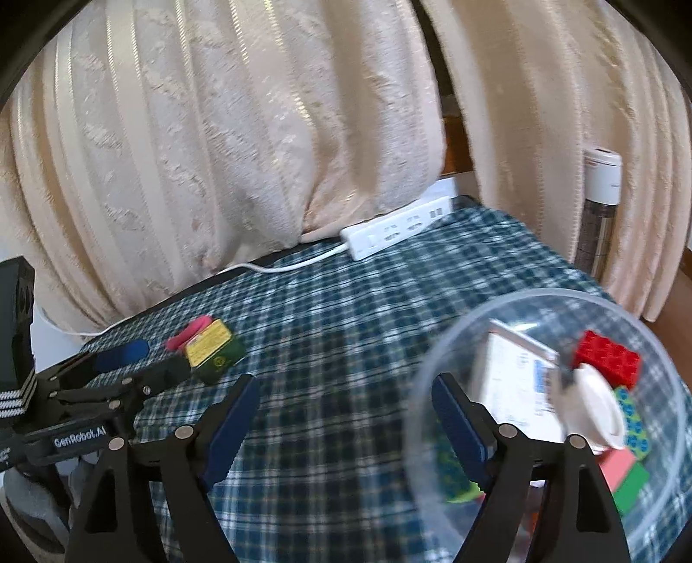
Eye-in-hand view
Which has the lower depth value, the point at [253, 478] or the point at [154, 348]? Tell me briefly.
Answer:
The point at [253, 478] is in front.
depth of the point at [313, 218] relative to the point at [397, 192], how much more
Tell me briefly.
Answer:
It's 10.3 cm farther away.
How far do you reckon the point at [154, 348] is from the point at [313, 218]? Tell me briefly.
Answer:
Best guess: 36.0 cm.
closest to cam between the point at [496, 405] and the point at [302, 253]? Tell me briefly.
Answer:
The point at [496, 405].
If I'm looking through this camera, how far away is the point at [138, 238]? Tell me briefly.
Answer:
Approximately 41.2 cm.
